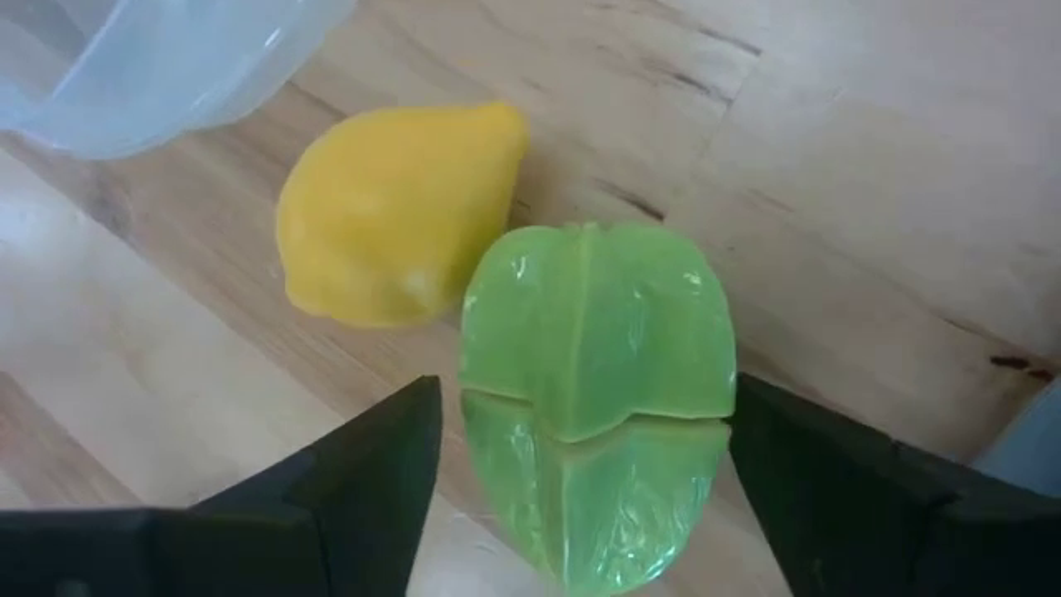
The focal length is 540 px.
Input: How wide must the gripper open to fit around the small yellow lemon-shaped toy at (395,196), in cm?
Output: Around 4.6 cm
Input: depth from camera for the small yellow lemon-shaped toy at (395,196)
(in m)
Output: Around 0.097 m
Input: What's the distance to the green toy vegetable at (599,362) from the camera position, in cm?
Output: Around 8.5 cm
